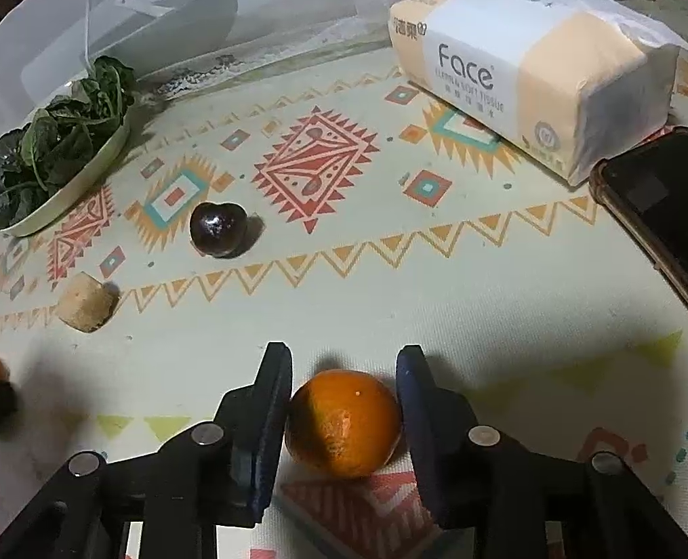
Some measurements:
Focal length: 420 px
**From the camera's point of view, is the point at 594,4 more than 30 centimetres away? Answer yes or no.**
no

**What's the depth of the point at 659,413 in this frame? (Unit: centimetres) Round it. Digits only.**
10

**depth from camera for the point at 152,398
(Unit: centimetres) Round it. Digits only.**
16

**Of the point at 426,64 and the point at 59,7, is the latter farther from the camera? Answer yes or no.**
yes

